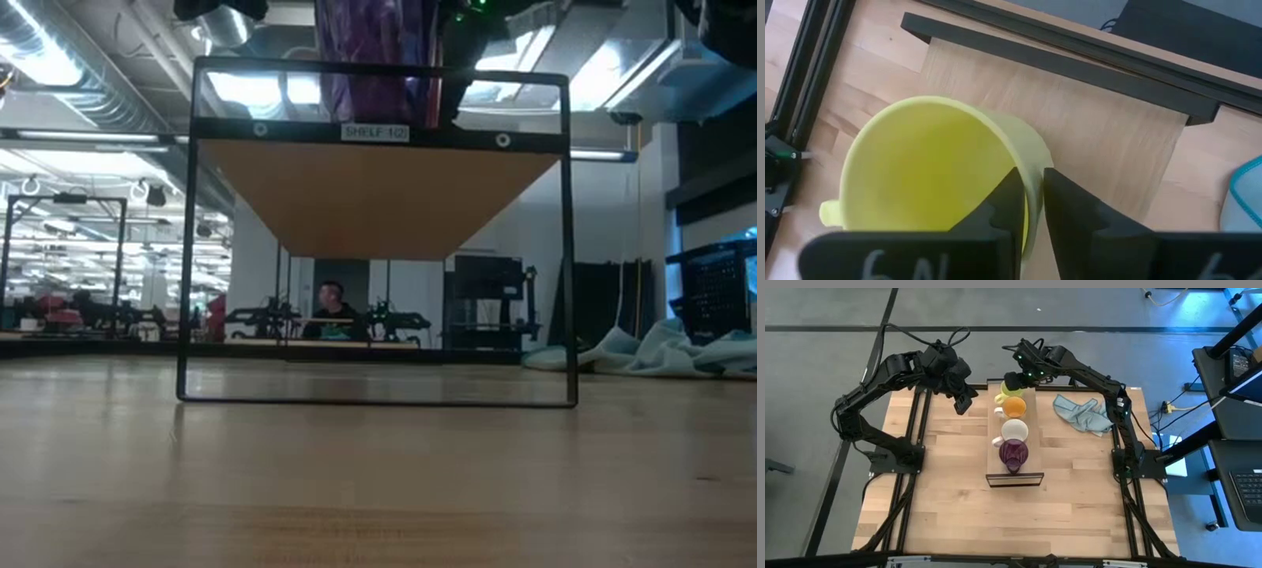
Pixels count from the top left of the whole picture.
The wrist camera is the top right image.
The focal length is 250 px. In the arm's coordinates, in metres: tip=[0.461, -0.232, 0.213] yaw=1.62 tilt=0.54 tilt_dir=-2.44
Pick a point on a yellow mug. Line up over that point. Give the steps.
Yellow mug: pixel (920, 164)
Where the gripper would land: (1036, 181)
Offset right in the image ≈ -0.069 m
Offset up in the image ≈ 0.006 m
Image right, in the arm's axes = (cos(yaw), sin(yaw)) = (cos(1.62), sin(1.62)) = (-0.049, 0.999)
Image up, in the arm's axes = (-sin(yaw), cos(yaw)) = (-0.999, -0.049)
Move = offset right × image right + offset up × image up = -0.069 × (-0.049, 0.999) + 0.006 × (-0.999, -0.049) = (-0.003, -0.069) m
Goal = tip + move = (0.461, -0.232) + (-0.003, -0.069) = (0.458, -0.301) m
Distance to move = √((-0.003)² + (-0.069)²) = 0.069 m
Lined up before the move (within 0.02 m)? 0.069 ≥ 0.02, so no
